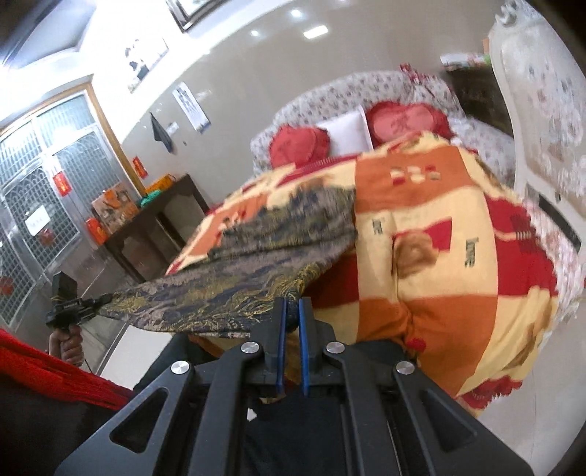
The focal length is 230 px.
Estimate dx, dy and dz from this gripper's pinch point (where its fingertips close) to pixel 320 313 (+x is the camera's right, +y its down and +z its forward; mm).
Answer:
(41, 72, 212)

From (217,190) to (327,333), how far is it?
2258 mm

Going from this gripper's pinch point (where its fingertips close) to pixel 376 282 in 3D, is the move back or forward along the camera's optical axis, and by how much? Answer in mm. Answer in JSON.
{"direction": "forward", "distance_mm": 229}

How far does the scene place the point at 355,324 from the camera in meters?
0.307

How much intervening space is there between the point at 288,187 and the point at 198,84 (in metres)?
1.607

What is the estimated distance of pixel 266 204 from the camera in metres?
0.753

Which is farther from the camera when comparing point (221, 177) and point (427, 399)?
point (221, 177)

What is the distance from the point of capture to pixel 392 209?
505 millimetres

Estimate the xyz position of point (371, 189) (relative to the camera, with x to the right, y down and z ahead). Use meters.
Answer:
(0.207, -0.150, 0.562)

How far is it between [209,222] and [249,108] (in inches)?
45.34

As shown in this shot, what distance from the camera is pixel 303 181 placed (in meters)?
0.711

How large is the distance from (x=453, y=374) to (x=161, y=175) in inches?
111.56

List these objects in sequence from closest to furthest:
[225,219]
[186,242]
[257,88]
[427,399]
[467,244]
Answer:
[427,399], [467,244], [225,219], [257,88], [186,242]

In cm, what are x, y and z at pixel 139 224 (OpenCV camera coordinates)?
(-132.4, -17.8, 159.7)

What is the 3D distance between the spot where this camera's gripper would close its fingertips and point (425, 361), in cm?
26.4

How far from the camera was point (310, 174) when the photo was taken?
743mm

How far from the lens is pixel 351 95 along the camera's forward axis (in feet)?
3.388

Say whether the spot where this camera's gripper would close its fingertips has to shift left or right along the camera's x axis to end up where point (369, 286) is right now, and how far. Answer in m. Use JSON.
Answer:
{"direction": "right", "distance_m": 0.123}

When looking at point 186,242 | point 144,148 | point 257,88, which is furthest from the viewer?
point 186,242

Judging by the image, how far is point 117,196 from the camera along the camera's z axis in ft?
6.029

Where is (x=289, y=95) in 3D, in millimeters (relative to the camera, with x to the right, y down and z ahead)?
(-34, -1086, 1366)

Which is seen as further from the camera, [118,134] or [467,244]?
[118,134]

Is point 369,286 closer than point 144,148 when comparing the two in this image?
Yes

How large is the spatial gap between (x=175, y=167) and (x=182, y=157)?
175mm

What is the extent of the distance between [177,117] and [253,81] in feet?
2.919

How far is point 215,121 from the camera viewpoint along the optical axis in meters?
1.652

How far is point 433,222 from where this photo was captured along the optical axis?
1.327ft
